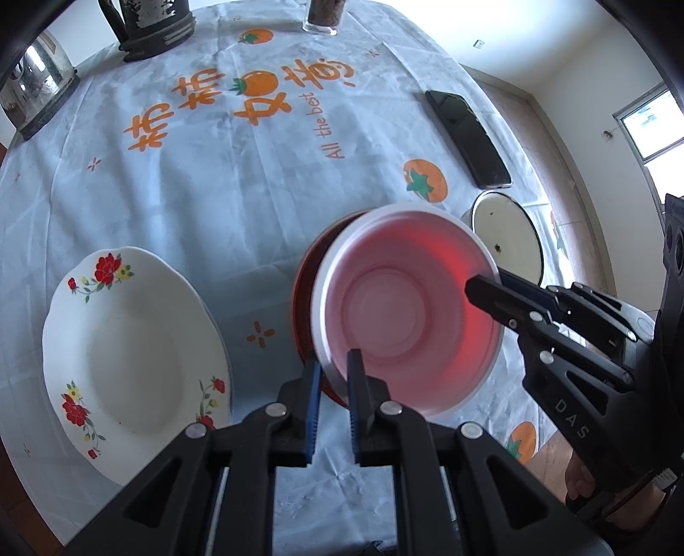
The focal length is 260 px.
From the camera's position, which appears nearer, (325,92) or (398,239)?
(398,239)

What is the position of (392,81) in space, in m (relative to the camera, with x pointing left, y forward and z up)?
(-0.078, 0.261, 0.283)

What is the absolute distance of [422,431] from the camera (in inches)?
2.60

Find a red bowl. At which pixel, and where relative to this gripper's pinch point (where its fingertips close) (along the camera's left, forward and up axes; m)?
[301, 308], offset (0.018, 0.012, 0.026)

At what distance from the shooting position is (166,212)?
0.184m

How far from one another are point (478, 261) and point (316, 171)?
157mm

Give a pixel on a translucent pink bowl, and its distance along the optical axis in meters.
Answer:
(402, 308), 0.173 meters

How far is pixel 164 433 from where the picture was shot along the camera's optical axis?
0.146 m

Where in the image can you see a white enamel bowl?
(509, 230)

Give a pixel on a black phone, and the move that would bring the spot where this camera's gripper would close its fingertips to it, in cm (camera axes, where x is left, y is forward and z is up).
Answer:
(468,137), offset (-17.2, 13.0, 23.4)

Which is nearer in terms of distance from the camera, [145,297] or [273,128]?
[145,297]

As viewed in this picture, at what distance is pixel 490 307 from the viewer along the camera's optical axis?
127 millimetres

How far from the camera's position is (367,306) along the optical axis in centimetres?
17.1

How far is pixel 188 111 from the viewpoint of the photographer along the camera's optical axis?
200mm

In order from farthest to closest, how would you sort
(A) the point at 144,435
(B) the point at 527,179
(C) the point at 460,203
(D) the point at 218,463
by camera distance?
(B) the point at 527,179, (C) the point at 460,203, (A) the point at 144,435, (D) the point at 218,463

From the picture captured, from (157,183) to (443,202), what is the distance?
0.280 metres

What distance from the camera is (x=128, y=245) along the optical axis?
17.3cm

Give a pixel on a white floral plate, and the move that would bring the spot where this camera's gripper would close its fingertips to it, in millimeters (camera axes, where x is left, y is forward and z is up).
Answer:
(128, 354), offset (157, 19, -13)

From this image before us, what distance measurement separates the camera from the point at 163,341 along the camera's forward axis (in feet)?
0.509

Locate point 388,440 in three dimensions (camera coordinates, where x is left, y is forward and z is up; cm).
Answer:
(-1.6, 6.9, -4.5)

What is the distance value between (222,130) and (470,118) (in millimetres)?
318

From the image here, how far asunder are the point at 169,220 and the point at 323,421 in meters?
0.208
